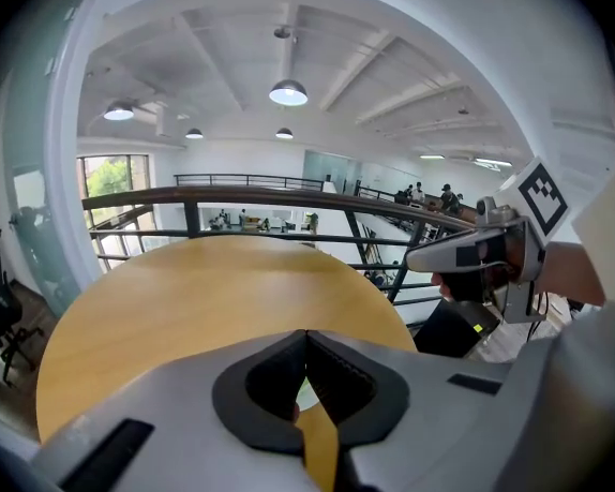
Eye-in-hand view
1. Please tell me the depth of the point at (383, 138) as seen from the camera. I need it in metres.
The range from the camera to the point at (383, 138) is 5.57 m.
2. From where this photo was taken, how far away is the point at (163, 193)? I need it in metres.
The point at (163, 193) lies at roughly 0.60 m from the camera.
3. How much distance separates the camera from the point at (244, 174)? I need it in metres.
The z-distance from the camera to the point at (244, 174) is 5.58 m.
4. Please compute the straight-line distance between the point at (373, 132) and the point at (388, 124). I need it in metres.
The distance from the point at (373, 132) to the point at (388, 124) is 0.80 m.
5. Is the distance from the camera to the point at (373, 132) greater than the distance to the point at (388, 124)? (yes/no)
Yes.
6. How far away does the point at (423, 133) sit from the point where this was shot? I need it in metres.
The point at (423, 133) has a depth from the camera of 4.32 m.
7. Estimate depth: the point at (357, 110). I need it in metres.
The z-distance from the camera to the point at (357, 110) is 4.45 m.
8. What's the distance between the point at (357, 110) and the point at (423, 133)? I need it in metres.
The 3D distance between the point at (357, 110) and the point at (423, 133) comes to 2.46 m.
